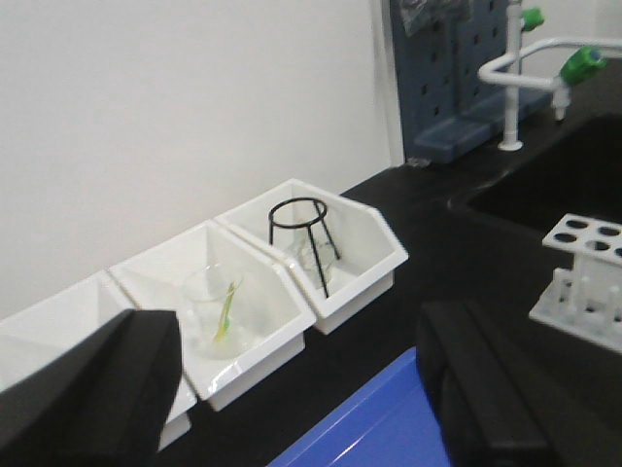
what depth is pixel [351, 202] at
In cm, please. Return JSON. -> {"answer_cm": 67.4}
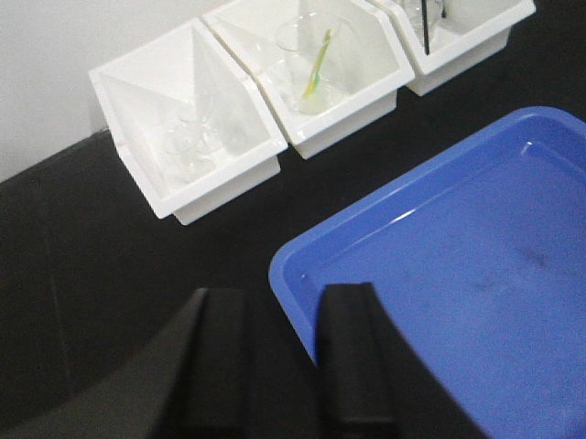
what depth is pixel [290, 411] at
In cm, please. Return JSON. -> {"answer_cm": 37.0}
